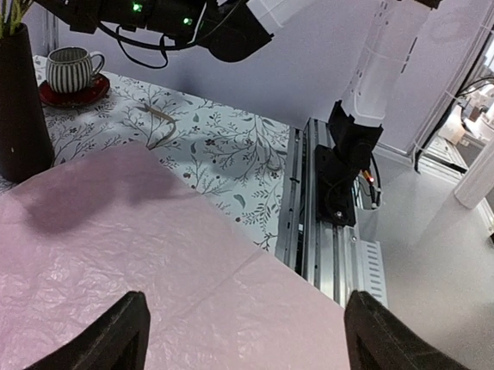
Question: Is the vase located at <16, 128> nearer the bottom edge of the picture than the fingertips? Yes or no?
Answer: No.

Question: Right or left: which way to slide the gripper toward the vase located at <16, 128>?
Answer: Left.

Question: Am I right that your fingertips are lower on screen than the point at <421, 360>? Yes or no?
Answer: No.

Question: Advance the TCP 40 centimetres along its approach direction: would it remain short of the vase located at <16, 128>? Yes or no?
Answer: No.

